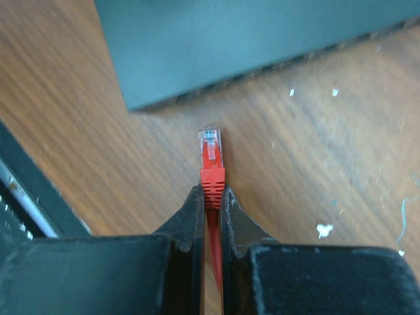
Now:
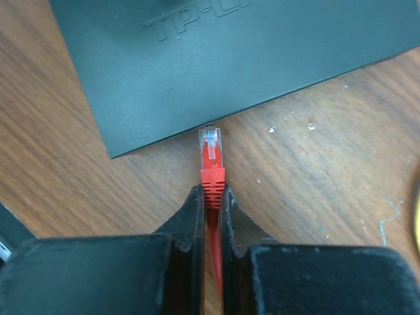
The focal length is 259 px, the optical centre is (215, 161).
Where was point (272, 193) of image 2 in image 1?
[285, 159]
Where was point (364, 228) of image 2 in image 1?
[383, 206]
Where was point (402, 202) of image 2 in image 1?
out of view
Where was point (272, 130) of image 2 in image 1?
[292, 92]
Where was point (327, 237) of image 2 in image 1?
[341, 212]
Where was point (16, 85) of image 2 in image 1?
[44, 32]
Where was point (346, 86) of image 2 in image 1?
[378, 49]
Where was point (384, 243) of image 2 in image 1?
[403, 226]
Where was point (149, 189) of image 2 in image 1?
[161, 145]
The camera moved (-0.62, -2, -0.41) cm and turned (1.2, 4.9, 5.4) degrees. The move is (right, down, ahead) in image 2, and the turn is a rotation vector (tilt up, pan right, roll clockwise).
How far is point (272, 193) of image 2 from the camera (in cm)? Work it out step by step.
Same point in image 1: (285, 159)
Lens distortion: small
With the camera's turn undone = (285, 159) rotated by (-1.2, -4.9, -5.4) degrees = (262, 159)
Shift in y = 159 - 193 = -34 px
Pixels from centre = 159 - 161 = -2 px
Depth = (focal length · move down - pixels from centre · move ahead) / shift = (259 · (-2) - (-2) · (-0.41)) / (-34) = (-518 - 0.82) / (-34) = -518.82 / (-34) = 15.3 cm
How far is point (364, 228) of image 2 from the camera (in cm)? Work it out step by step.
Same point in image 1: (383, 206)
Lens distortion: small
With the camera's turn undone = (383, 206) rotated by (-1.2, -4.9, -5.4) degrees = (357, 195)
Shift in y = 195 - 228 = -33 px
Pixels from centre = 195 - 161 = 34 px
Depth = (focal length · move down - pixels from centre · move ahead) / shift = (259 · (-2) - 34 · (-0.41)) / (-33) = (-518 - (-13.94)) / (-33) = -504.06 / (-33) = 15.3 cm
